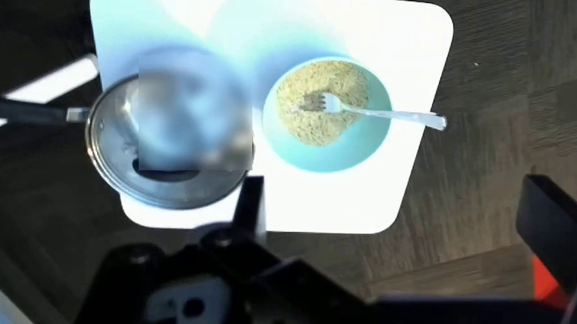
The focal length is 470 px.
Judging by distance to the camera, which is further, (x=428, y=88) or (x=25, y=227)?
(x=25, y=227)

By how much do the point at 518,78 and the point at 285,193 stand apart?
927 mm

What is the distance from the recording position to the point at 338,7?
0.54m

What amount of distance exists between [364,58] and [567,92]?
101.1 cm

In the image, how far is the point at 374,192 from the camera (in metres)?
0.67

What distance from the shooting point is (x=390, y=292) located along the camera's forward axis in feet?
5.67

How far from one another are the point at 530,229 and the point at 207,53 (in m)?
0.46

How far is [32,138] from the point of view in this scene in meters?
1.34

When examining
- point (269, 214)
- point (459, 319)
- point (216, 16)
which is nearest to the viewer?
point (459, 319)

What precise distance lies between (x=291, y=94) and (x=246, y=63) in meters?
0.07

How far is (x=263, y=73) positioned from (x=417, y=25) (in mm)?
194

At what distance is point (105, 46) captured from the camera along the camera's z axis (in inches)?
20.95

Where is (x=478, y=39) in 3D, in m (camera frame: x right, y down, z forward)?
(0.501, -0.324, 1.205)

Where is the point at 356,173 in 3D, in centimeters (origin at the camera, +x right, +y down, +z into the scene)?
(9.5, 1.5, 65.3)

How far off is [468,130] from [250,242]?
1357 mm

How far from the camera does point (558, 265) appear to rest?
5.28 inches

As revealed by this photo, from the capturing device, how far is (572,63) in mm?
1252

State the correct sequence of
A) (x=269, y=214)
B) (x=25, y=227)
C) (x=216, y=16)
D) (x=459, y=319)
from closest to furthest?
(x=459, y=319), (x=216, y=16), (x=269, y=214), (x=25, y=227)

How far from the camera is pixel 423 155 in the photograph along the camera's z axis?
1399mm

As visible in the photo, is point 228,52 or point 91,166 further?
point 91,166

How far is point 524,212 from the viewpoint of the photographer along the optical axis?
155mm

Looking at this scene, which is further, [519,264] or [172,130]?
[519,264]

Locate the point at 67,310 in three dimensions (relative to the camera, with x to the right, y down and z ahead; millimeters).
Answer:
(-791, 531, 1735)
